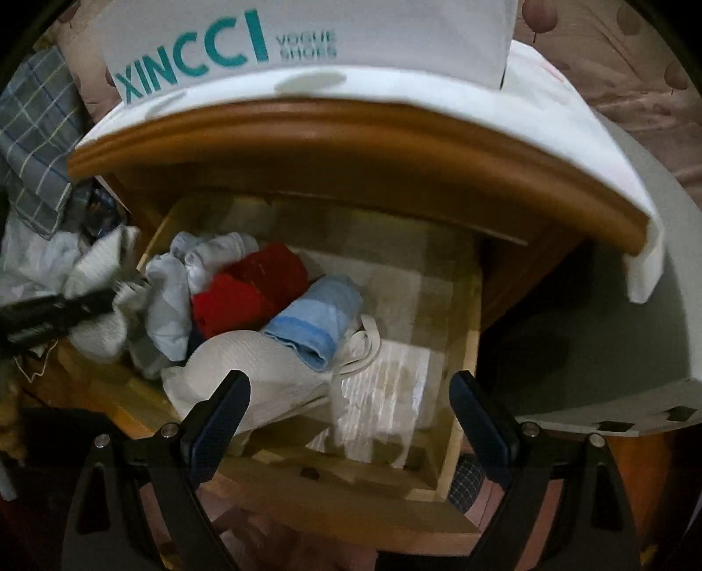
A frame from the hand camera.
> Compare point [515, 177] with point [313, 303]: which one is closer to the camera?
point [515, 177]
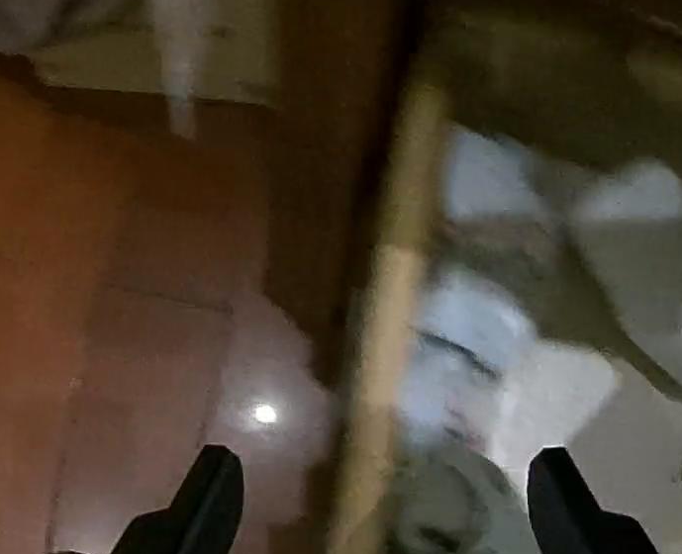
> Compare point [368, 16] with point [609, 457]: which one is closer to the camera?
point [368, 16]
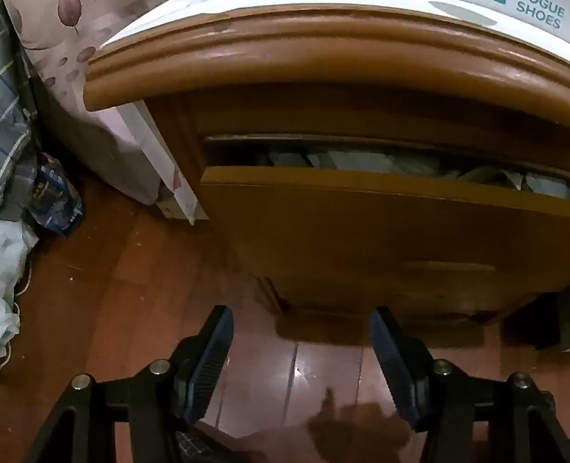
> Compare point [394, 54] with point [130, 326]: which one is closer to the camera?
point [394, 54]
